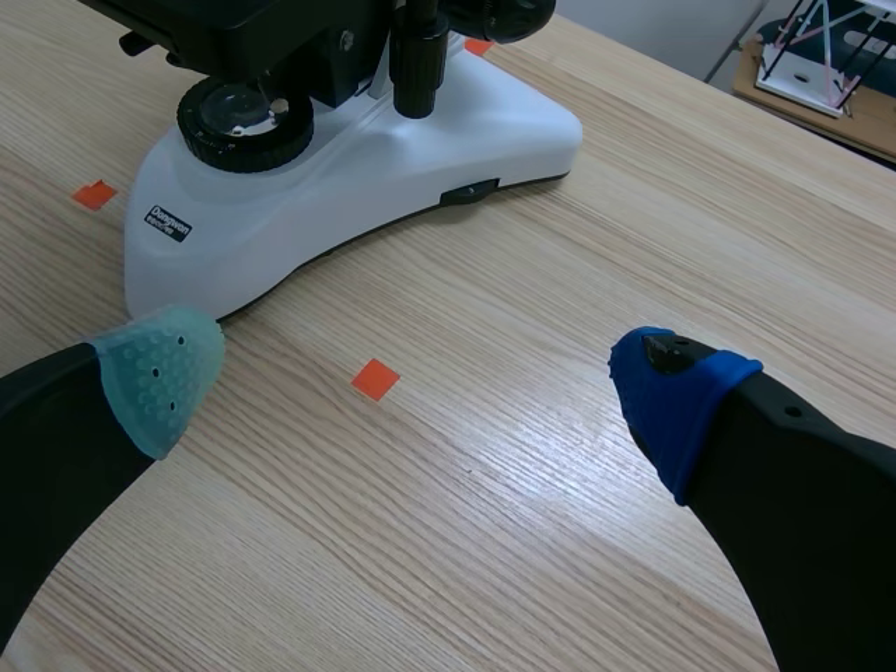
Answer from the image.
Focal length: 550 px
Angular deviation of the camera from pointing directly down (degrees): 29
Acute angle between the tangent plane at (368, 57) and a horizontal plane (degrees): 78
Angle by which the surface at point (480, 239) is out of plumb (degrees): 90
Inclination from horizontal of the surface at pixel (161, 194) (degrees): 18
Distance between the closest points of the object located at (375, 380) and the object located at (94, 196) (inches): 7.7
